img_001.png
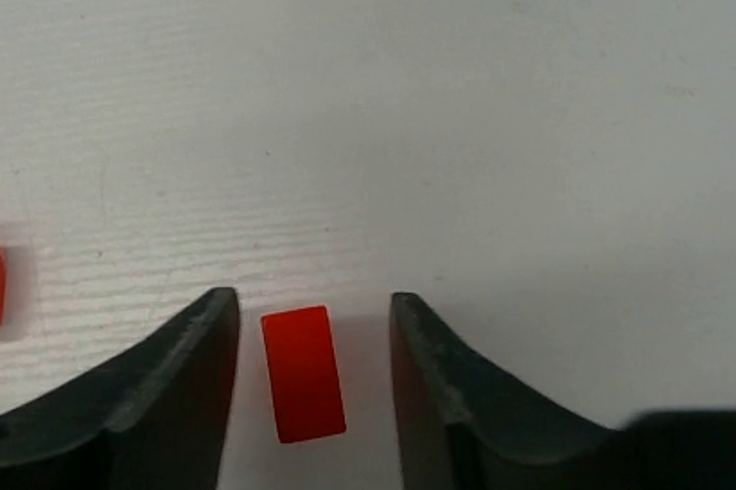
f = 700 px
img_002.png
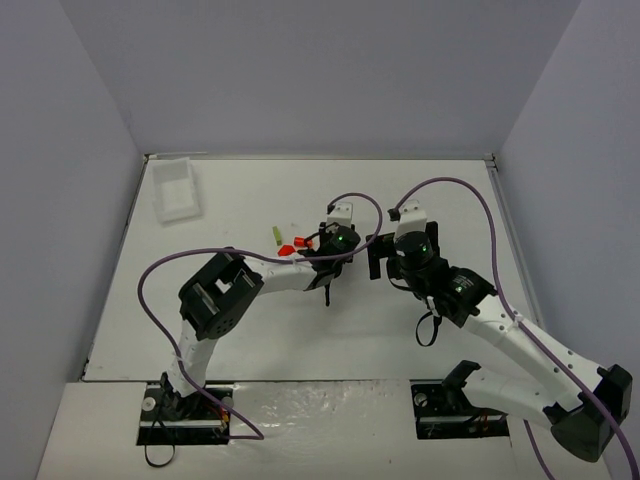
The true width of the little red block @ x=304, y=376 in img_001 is 0.7 inches.
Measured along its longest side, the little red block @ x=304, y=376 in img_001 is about 1.3 inches.
